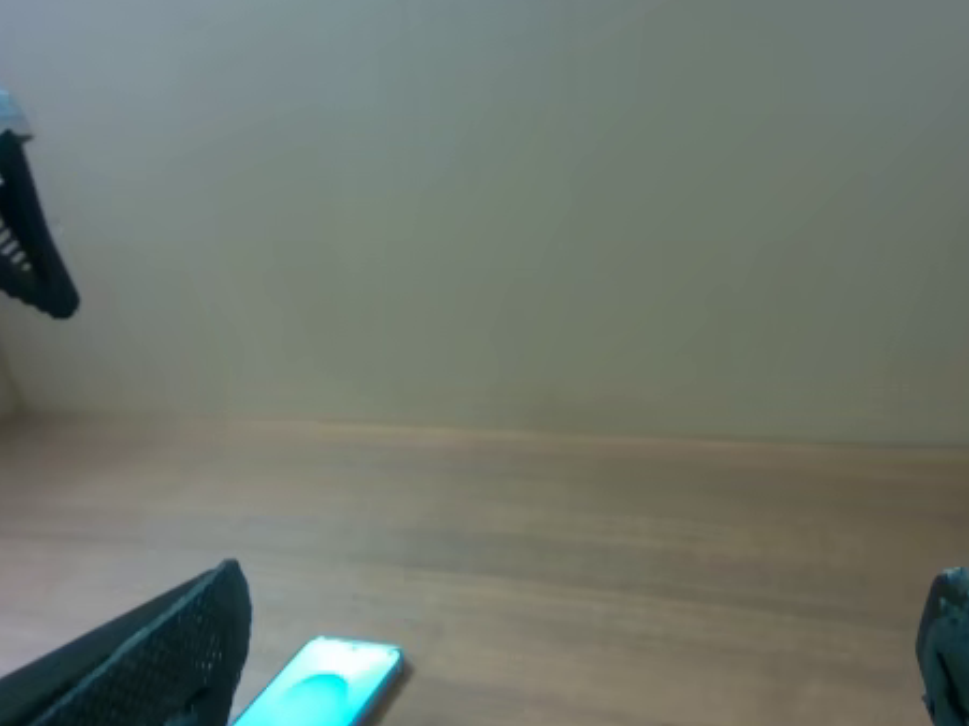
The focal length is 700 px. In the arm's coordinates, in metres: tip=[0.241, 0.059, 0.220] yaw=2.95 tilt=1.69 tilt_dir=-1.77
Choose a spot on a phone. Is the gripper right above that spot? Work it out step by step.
Phone: pixel (331, 684)
Spot straight below the gripper: below the picture
Offset right in the picture ≈ -0.169 m
Offset up in the picture ≈ 0.237 m
Picture right, in the arm's axes = (cos(yaw), sin(yaw)) = (cos(2.95), sin(2.95)) = (-0.982, 0.190)
Picture up, in the arm's axes = (-sin(yaw), cos(yaw)) = (-0.190, -0.982)
Move = offset right · picture right + offset up · picture up = -0.169 · (-0.982, 0.190) + 0.237 · (-0.190, -0.982) = (0.121, -0.265) m
Target = tip + move = (0.241, 0.059) + (0.121, -0.265) = (0.362, -0.206) m
Distance to move = √(0.121² + (-0.265)²) = 0.291 m
Lined up (within 0.02 m)? 0.291 ≥ 0.02, so no
